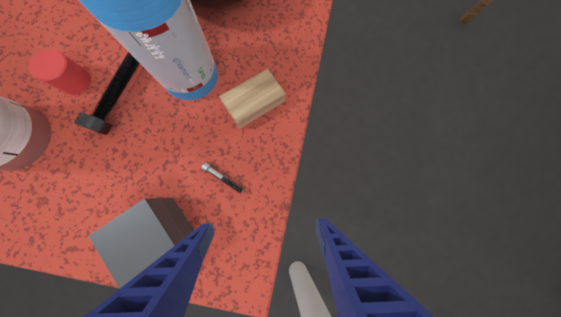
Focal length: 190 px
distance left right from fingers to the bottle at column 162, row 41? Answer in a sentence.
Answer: The left-right offset of the bottle at column 162, row 41 with respect to the end effector is 6 cm left.
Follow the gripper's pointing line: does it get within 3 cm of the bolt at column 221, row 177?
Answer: No.
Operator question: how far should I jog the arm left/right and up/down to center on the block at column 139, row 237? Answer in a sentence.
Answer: Lining the jaws up with the block at column 139, row 237 requires a translation of 9 cm left and 3 cm down.
